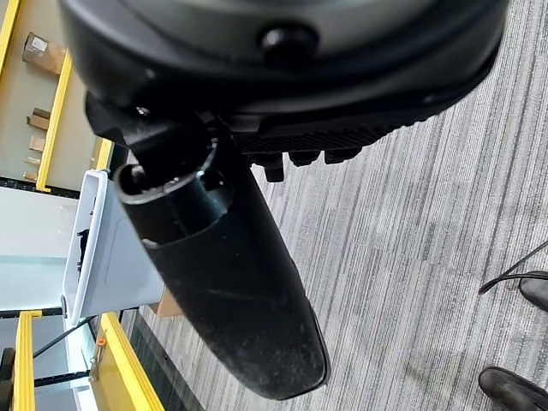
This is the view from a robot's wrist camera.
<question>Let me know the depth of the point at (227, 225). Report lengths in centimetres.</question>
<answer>Estimated at 8 cm.</answer>
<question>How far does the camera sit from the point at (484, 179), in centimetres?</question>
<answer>Somewhere near 54 cm.</answer>
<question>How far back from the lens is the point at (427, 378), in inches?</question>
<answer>I'd say 22 in.</answer>
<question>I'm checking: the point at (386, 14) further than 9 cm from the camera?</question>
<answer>no</answer>
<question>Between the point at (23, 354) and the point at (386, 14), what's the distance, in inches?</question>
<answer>63 in</answer>
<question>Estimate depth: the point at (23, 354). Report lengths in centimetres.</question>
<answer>I'd say 107 cm.</answer>
